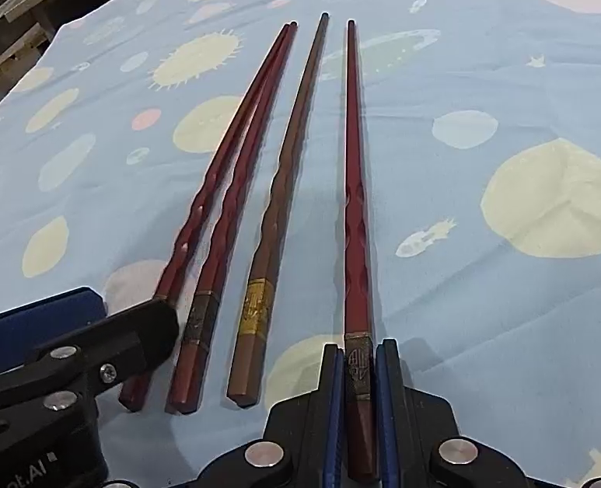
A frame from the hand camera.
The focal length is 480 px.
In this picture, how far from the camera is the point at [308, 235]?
approximately 16.5 centimeters
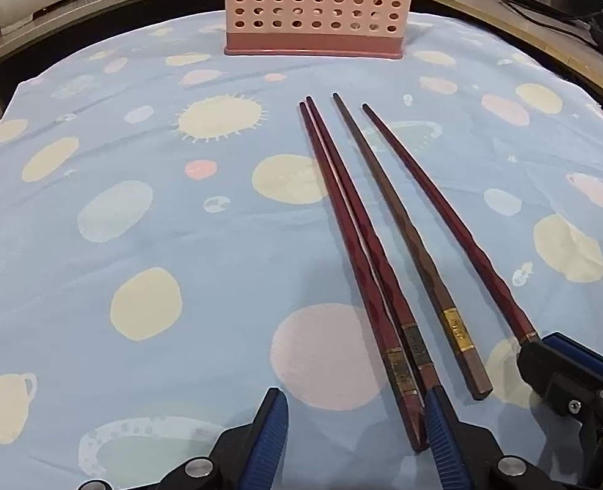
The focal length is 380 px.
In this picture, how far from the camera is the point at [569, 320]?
approximately 14.8 centimeters
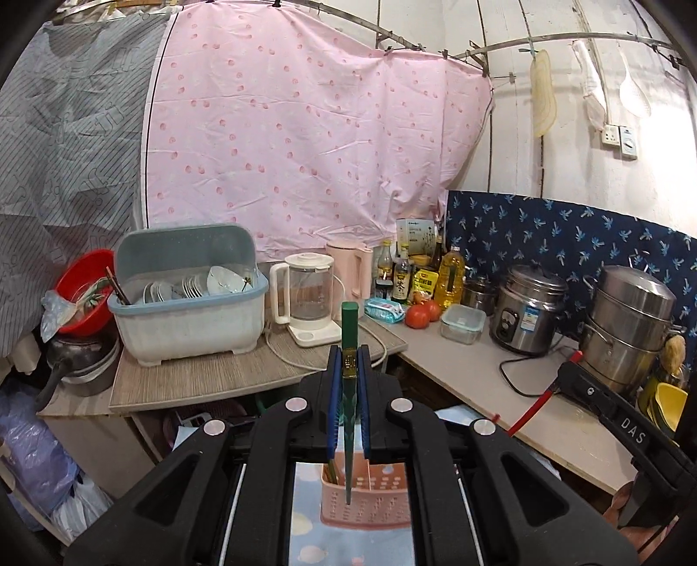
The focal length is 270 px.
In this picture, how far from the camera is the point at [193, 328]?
approximately 53.1 centimeters
